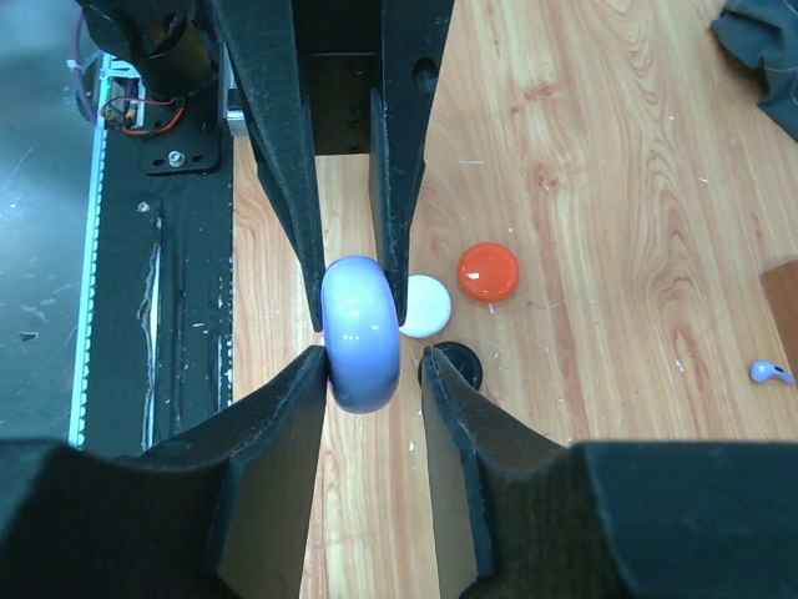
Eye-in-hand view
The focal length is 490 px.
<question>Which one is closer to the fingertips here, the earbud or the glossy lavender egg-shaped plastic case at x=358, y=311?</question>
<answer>The glossy lavender egg-shaped plastic case</answer>
